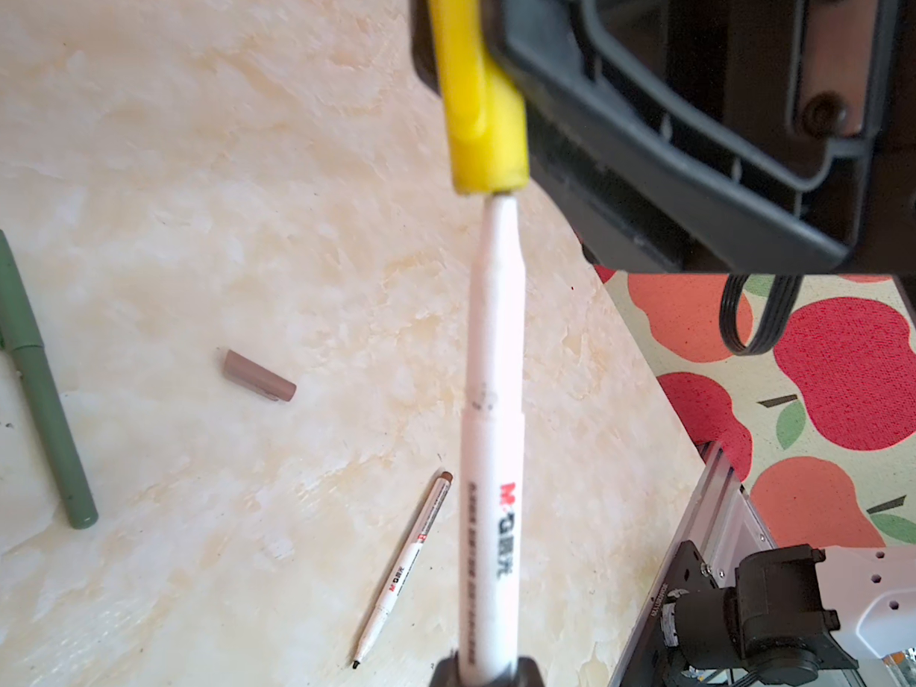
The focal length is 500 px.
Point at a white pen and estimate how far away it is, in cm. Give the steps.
Pixel: (397, 577)
Opposite edges: (355, 667), (447, 471)
Size in pixels = sqrt((447 - 355)^2 + (667 - 471)^2) = 217 px
Real size: about 13.1 cm
Distance = focal length * real size / size in pixels = 500 * 13.1 / 217 = 30.2 cm
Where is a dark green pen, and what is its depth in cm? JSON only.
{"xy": [4, 306], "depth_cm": 22.5}
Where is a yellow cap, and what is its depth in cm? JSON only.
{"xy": [482, 98], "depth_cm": 7.0}
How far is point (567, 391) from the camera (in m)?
0.52
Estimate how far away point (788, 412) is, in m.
0.66
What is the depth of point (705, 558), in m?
0.58
